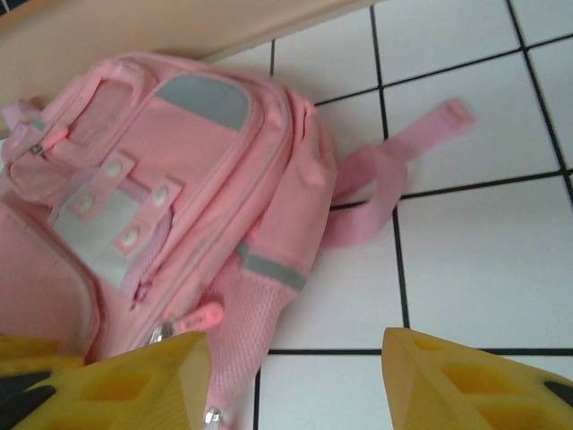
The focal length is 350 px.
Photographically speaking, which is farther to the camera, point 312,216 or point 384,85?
point 384,85

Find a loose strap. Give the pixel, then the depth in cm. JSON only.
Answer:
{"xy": [385, 170], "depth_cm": 24.5}

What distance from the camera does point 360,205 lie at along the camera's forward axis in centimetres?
25.4

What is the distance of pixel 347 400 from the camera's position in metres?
0.211

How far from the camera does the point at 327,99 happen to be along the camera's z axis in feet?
0.996

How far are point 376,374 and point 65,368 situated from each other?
0.594 ft

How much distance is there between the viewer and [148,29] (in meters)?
0.393

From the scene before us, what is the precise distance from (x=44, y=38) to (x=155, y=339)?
40.3cm

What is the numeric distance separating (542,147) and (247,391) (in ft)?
0.811

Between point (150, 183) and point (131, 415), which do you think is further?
point (150, 183)

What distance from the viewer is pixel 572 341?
0.588 ft

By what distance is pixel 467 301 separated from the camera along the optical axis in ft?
0.673

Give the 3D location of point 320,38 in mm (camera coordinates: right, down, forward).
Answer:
(33, -171, 334)

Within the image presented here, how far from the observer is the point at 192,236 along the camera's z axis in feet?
0.765

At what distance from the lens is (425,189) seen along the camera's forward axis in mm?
240

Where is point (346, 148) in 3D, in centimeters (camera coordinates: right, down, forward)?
(4.8, -5.5, 27.8)

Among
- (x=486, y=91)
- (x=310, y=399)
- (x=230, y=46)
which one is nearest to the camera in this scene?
(x=310, y=399)

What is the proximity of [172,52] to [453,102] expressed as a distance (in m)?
0.327
